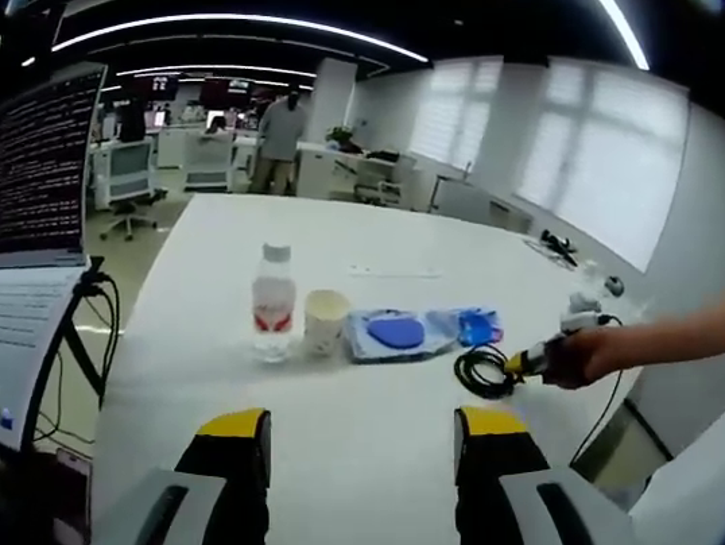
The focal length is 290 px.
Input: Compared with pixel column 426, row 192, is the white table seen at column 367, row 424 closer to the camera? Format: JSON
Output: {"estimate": true}
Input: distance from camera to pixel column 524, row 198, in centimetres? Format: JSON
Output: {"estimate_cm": 268.3}
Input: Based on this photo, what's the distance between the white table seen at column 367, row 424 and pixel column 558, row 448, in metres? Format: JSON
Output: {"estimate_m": 0.331}
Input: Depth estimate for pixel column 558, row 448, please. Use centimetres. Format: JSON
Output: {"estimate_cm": 32.1}
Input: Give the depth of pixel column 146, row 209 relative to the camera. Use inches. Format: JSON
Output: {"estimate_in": 102.0}
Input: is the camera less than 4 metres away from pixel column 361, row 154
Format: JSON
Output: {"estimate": true}
